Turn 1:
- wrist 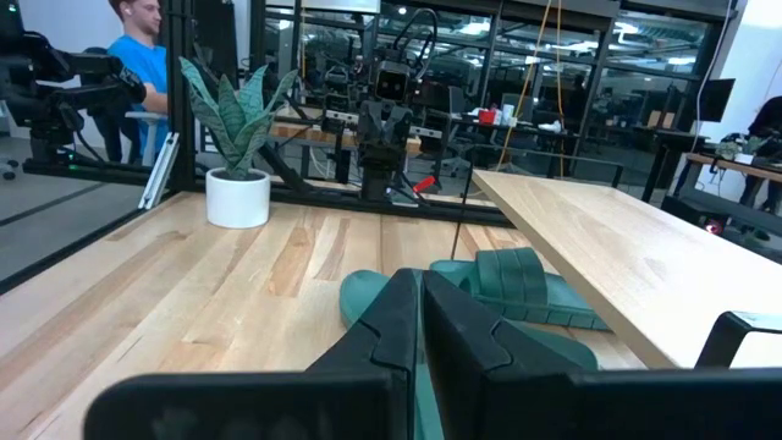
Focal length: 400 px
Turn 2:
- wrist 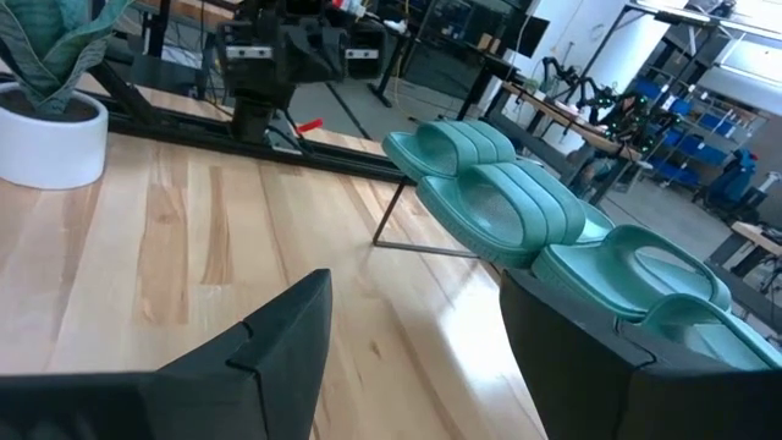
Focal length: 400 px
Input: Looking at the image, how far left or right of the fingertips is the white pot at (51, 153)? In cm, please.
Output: left 34.2 cm
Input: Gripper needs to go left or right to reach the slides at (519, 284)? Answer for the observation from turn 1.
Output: right
